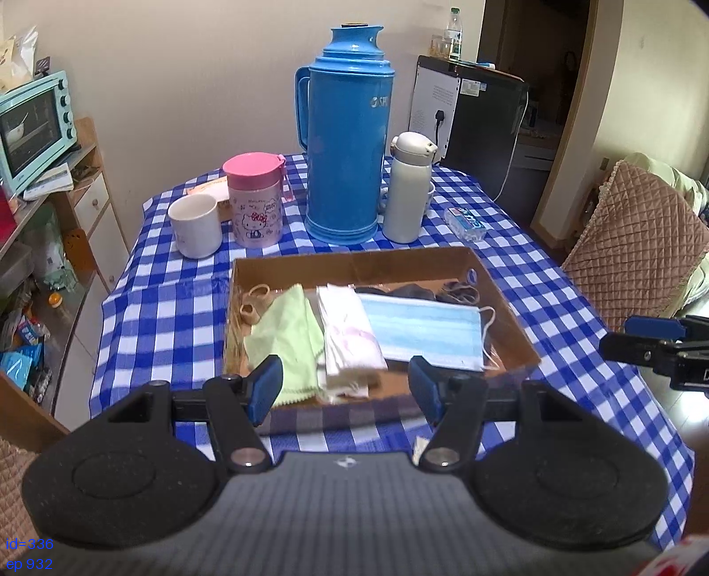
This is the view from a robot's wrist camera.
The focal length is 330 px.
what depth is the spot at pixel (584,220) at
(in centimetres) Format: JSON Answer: {"estimate_cm": 181.4}
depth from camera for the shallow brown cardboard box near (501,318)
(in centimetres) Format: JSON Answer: {"estimate_cm": 39.7}
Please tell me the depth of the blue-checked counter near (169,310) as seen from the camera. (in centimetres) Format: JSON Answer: {"estimate_cm": 41.1}
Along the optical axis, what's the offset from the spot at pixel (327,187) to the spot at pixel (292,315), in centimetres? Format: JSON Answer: {"estimate_cm": -12.4}
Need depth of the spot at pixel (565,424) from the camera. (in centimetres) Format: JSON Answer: {"estimate_cm": 6.4}
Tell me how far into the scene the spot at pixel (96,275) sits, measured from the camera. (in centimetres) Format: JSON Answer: {"estimate_cm": 89.4}
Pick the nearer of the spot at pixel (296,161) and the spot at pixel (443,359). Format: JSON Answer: {"estimate": "spot at pixel (443,359)"}
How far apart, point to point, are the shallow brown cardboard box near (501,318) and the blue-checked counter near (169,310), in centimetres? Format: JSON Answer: {"estimate_cm": 44.8}
